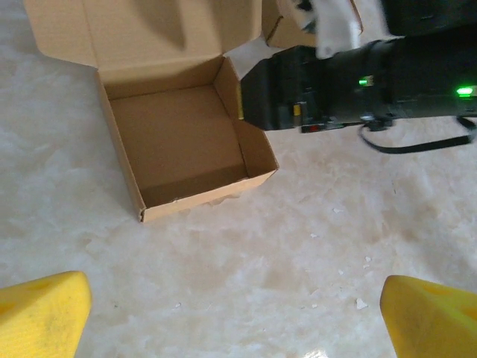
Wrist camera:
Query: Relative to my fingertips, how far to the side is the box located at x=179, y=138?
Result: 6.8 centimeters to the left, roughly.
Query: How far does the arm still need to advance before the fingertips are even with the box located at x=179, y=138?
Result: 26.8 centimeters from the fingertips.
